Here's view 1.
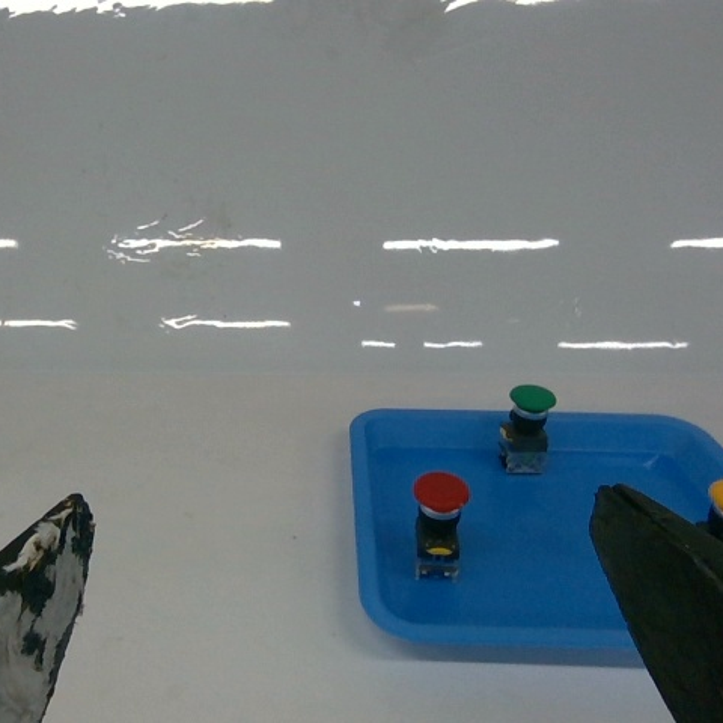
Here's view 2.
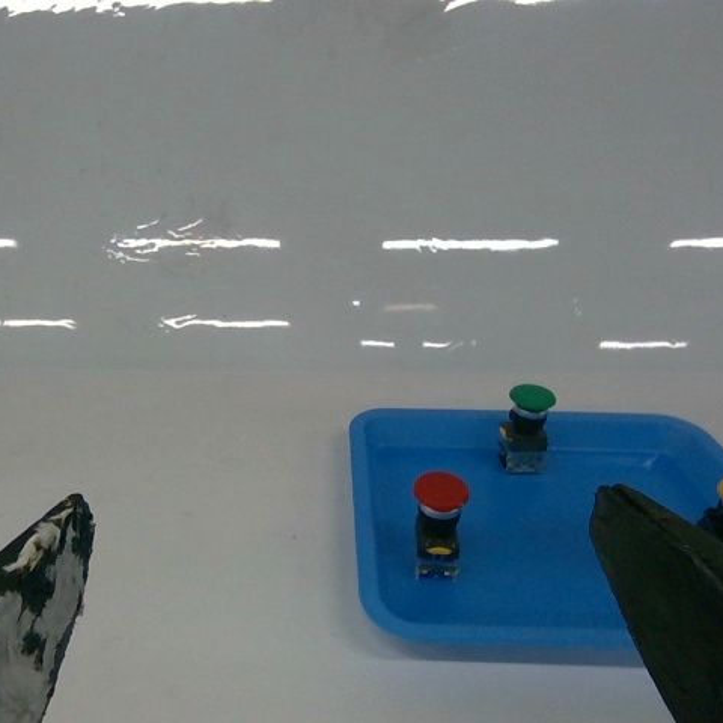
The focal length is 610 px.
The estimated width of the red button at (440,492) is 3.5 cm.
